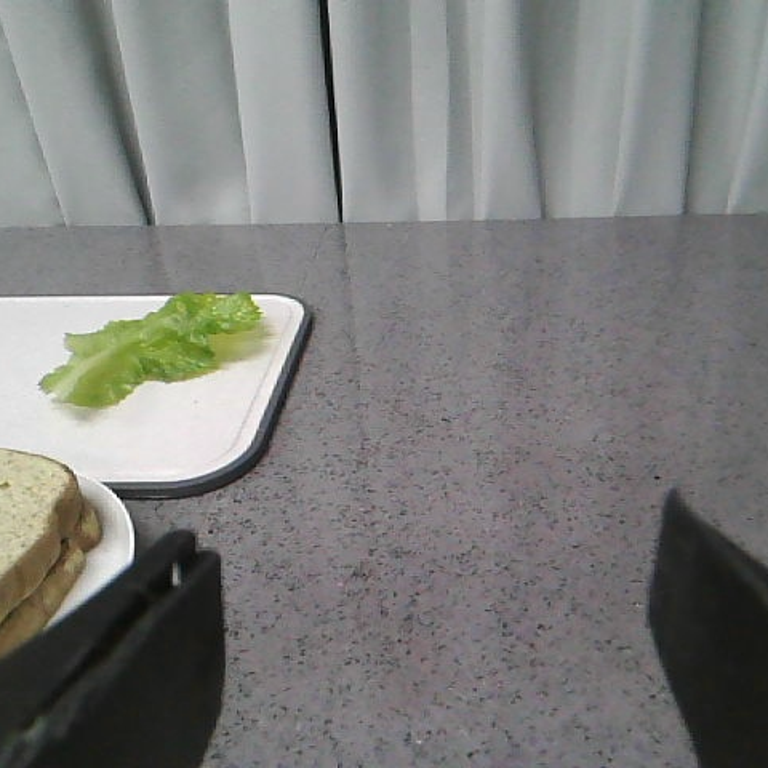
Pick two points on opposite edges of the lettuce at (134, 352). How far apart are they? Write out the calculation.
True span: about 14.7 cm
Edges: (41, 384), (259, 311)
Apparent span = sqrt((259 - 41)^2 + (384 - 311)^2) = 230 px
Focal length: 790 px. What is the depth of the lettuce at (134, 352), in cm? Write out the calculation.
Depth = focal length * true span / apparent span = 790 * 14.7 / 230 = 50.5 cm
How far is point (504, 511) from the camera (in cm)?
40.4
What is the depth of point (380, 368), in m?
0.54
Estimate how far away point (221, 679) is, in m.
0.12
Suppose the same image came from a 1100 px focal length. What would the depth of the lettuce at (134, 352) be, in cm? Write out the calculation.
Depth = focal length * true span / apparent span = 1100 * 14.7 / 230 = 70.3 cm
